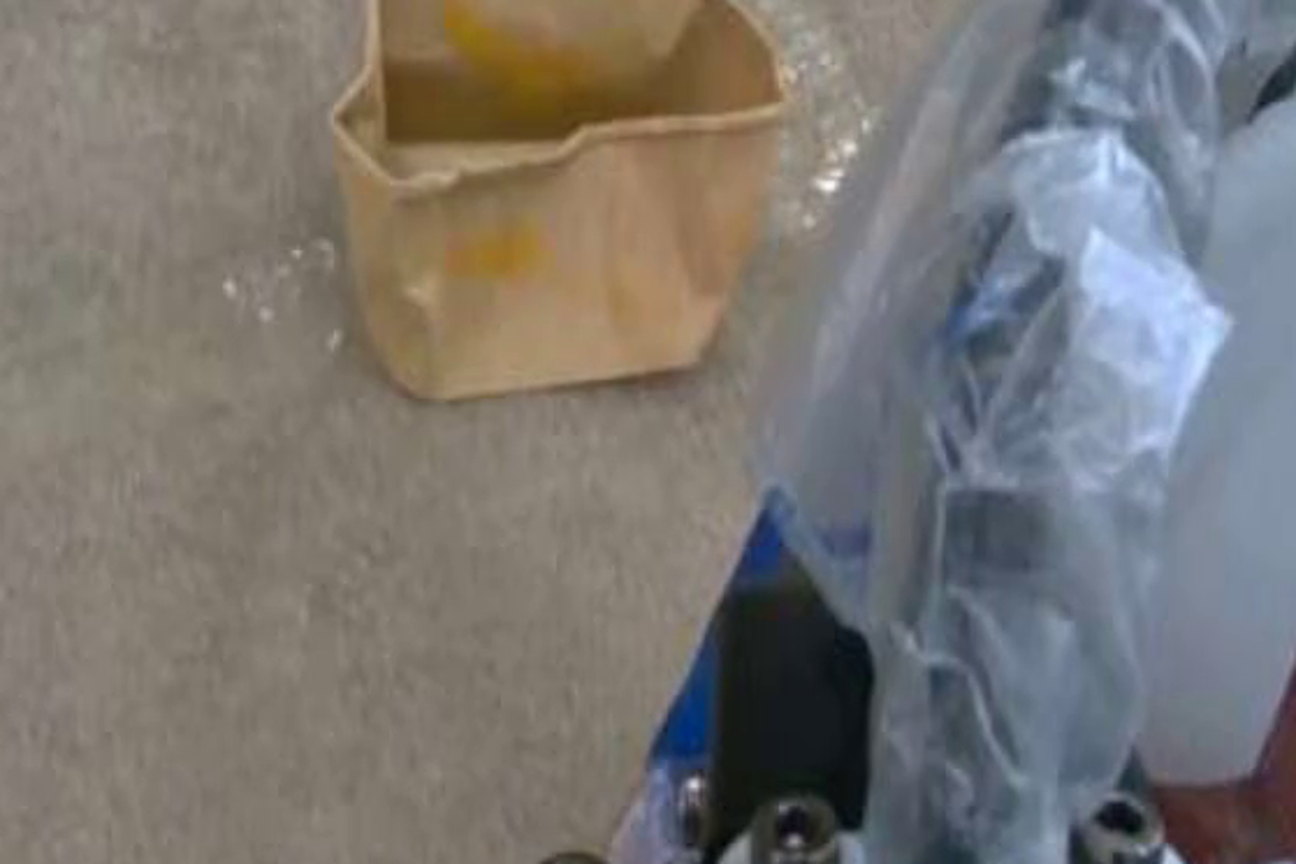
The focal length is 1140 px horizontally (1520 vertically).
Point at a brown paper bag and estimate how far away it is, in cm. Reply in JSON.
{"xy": [550, 195], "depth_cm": 43.0}
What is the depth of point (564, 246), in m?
0.439
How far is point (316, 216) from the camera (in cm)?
44.2
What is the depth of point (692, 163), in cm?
44.8
